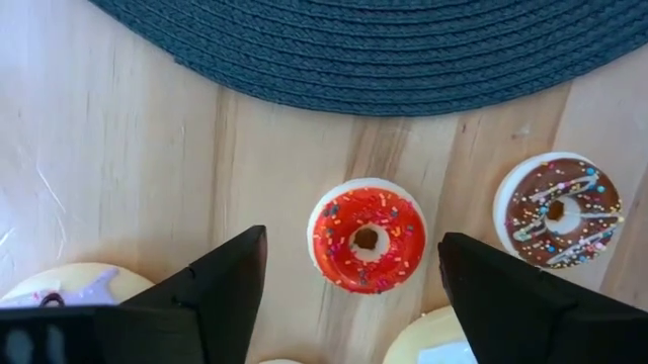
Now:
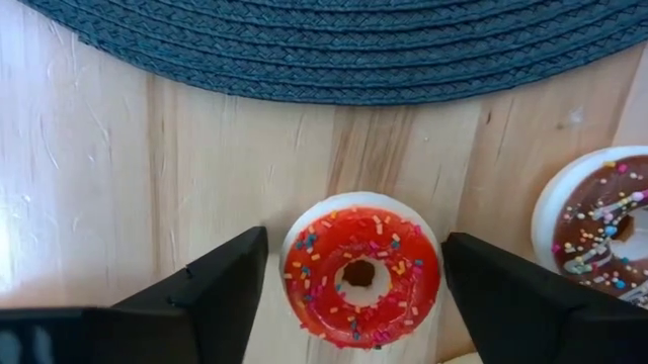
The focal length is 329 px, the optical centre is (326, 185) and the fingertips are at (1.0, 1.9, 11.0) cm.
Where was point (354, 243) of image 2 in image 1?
[365, 212]
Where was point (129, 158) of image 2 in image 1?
[198, 148]
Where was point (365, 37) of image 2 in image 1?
[377, 68]
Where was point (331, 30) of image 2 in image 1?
[354, 62]
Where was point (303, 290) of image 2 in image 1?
[326, 246]
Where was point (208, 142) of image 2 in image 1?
[259, 137]
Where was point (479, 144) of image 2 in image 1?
[456, 147]
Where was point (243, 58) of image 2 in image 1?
[290, 78]
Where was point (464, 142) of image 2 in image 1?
[445, 145]
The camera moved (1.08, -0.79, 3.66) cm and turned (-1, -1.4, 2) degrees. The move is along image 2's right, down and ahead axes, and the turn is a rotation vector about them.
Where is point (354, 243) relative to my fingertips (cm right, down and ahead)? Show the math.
Same point in image 1: (365, 212)
Lens distortion: small
Without the rotation = (365, 212) rotated by (1, 1.4, -2) degrees = (374, 205)
Disparity in y = 205 − 243 = -38 px
Pixels from centre = 205 − 185 = 20 px
Depth = (focal length × move down − pixels from centre × move ahead) / disparity = (329 × (-0.79) − 20 × 3.66) / (-38) = (-259.91 − 73.2) / (-38) = -333.11 / (-38) = 8.8 cm
Right of the camera = (x − centre x) × depth / focal length = (354 − 326) × 8.8 / 329 = 0.7 cm
Down from the camera = (y − centre y) × depth / focal length = (243 − 185) × 8.8 / 329 = 1.6 cm
Offset = (right, down, depth) − fingertips = (0.7, 1.6, 8.8) − (1.0, 1.9, 11.0) = (-0.3, -0.3, -2.2) cm
Between the fingers? maybe
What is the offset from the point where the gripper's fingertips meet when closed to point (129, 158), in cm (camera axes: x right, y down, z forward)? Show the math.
Same point in image 1: (198, 148)
Lens distortion: small
Without the rotation = (198, 148) rotated by (1, 1.4, -2) degrees = (206, 147)
Disparity in x = 206 − 129 = 77 px
Pixels from centre = 206 − 326 = -120 px
Depth = (focal length × move right − pixels from centre × move ahead) / disparity = (329 × 1.08 − (-120) × 3.66) / 77 = (355.32 − (-439.2)) / 77 = 794.52 / 77 = 10.3 cm
Right of the camera = (x − centre x) × depth / focal length = (129 − 326) × 10.3 / 329 = -6.2 cm
Down from the camera = (y − centre y) × depth / focal length = (158 − 185) × 10.3 / 329 = -0.8 cm
Offset = (right, down, depth) − fingertips = (-6.2, -0.8, 10.3) − (1.0, 1.9, 11.0) = (-7.2, -2.7, -0.7) cm
Between the fingers? no
